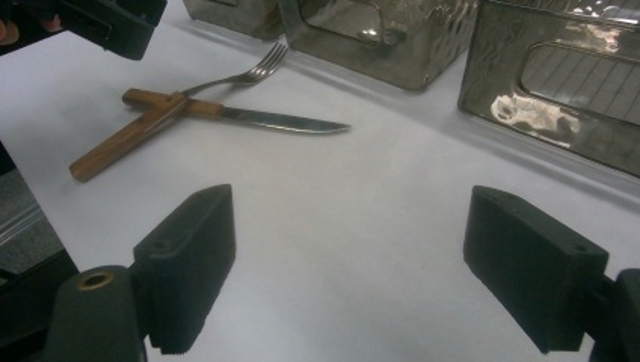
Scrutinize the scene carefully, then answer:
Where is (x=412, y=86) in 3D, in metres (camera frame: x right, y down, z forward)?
(0.071, -0.071, 0.248)

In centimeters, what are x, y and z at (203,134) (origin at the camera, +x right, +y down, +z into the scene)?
(-9.0, -3.6, 25.4)

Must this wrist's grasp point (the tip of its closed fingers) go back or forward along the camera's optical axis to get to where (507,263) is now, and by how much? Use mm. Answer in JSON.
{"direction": "back", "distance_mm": 31}

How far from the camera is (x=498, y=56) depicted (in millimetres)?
188

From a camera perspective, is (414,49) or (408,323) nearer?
(408,323)

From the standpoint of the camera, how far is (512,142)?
0.21 m

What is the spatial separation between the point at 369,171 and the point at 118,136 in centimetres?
18.6

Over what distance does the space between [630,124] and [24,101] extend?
0.47 meters

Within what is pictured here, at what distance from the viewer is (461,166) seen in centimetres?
20.3

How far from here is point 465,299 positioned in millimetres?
152

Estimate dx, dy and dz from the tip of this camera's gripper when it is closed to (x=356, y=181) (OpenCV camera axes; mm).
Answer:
(15, -6, 93)

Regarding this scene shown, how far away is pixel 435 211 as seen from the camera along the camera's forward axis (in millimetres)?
184

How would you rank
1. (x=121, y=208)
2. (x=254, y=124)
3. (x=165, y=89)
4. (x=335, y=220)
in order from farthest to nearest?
(x=165, y=89) → (x=254, y=124) → (x=121, y=208) → (x=335, y=220)

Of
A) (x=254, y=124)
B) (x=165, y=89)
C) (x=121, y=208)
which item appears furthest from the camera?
(x=165, y=89)

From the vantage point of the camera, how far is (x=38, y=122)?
0.29 metres

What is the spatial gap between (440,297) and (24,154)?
0.33m

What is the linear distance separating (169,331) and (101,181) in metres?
0.21

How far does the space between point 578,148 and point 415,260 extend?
4.72 inches

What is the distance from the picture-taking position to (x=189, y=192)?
0.22 meters

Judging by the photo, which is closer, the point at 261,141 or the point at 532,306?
the point at 532,306

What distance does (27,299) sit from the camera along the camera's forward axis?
0.909 feet

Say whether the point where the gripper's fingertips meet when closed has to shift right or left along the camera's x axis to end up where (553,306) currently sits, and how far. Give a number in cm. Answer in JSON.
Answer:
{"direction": "right", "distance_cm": 4.0}

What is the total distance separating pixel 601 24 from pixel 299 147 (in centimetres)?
17.1

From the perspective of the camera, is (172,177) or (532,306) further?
(172,177)

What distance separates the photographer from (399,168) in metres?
0.21

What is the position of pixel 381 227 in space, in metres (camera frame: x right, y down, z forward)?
(0.034, 0.025, 0.182)

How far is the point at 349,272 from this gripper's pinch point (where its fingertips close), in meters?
0.07
